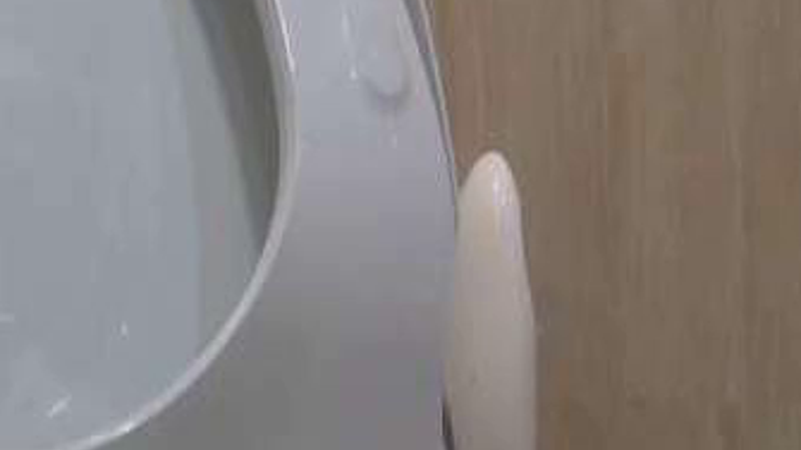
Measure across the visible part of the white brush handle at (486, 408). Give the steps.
Physical size ≈ 1.9 cm
Edge pixels: (448, 408), (536, 408)
Size in pixels = 536 - 448 = 88 px
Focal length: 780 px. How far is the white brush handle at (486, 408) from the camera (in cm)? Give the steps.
Distance from the camera = focal length * physical size / size in pixels = 780 * 1.9 / 88 = 16.8 cm
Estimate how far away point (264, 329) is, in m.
0.297
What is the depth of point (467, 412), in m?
0.169
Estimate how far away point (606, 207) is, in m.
0.676
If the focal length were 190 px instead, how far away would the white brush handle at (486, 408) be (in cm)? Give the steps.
Distance from the camera = focal length * physical size / size in pixels = 190 * 1.9 / 88 = 4.1 cm
